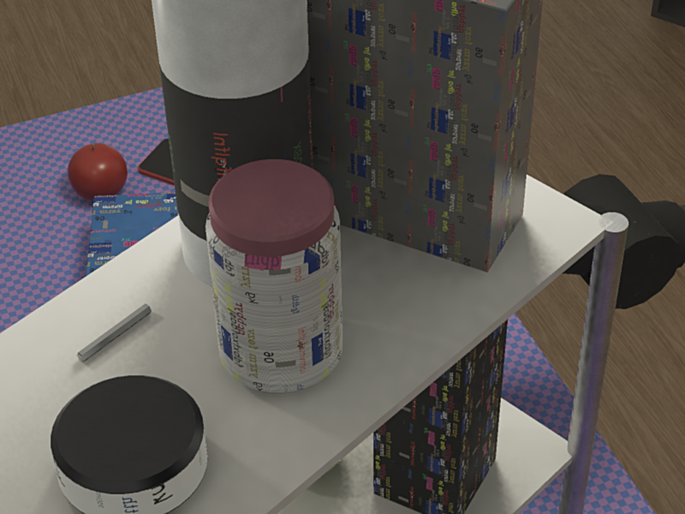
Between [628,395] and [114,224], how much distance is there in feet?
3.88

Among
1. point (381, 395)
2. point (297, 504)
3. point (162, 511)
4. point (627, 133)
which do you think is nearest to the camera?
point (162, 511)

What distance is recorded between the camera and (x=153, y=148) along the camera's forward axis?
5.958 feet

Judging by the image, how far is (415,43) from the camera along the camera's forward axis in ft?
2.81

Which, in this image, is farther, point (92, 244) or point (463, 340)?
point (92, 244)

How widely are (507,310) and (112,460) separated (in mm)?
272

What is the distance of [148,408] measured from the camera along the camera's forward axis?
825mm

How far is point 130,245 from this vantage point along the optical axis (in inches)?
63.05

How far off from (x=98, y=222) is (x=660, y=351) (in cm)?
127.7

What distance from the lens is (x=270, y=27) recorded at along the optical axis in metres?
0.81

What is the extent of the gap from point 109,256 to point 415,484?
2.016ft

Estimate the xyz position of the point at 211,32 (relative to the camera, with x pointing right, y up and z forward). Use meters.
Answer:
(-0.071, 0.122, 0.804)

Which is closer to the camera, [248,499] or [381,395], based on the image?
[248,499]

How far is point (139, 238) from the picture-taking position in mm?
1609

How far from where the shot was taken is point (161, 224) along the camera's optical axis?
1626 mm

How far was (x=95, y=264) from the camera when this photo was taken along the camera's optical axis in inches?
62.23

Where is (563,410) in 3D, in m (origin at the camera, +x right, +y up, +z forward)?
(0.225, -0.156, 1.497)
